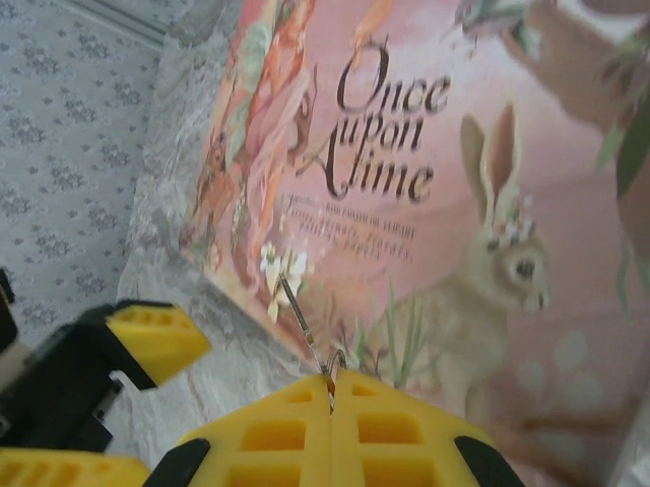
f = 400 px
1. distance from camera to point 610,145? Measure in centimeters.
Close to 8.5cm.
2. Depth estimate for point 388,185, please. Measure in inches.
It's 5.2in away.
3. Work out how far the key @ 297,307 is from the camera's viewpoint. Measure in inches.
6.1in from the camera.
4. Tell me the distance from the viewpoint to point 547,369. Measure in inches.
Its depth is about 3.5in.
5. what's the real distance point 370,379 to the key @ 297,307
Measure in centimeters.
About 7.2cm, straight-line.
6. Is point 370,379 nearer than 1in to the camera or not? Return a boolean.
False
